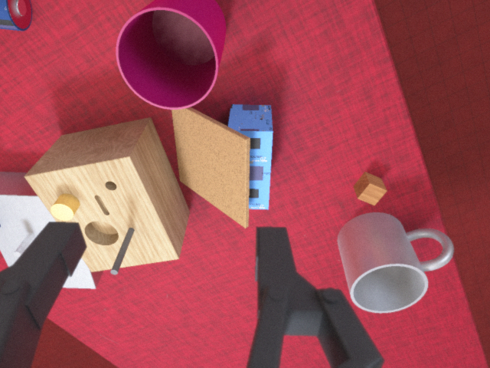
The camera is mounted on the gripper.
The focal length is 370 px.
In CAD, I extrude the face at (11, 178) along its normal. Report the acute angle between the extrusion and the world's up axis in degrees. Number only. 90
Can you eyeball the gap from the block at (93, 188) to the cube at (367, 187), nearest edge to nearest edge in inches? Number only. 7
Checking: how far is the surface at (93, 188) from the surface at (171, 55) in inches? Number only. 5
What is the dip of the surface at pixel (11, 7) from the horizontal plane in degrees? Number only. 88
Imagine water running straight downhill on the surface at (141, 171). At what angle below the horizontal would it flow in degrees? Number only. 89
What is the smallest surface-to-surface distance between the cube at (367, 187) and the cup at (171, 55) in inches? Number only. 7
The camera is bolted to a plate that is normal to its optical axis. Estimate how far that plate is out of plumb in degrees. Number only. 54
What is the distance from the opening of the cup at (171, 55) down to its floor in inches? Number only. 3
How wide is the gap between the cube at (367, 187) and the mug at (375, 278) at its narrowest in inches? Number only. 1
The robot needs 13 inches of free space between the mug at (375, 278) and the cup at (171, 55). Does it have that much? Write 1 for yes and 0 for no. 0
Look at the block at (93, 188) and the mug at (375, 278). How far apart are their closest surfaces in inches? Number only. 7
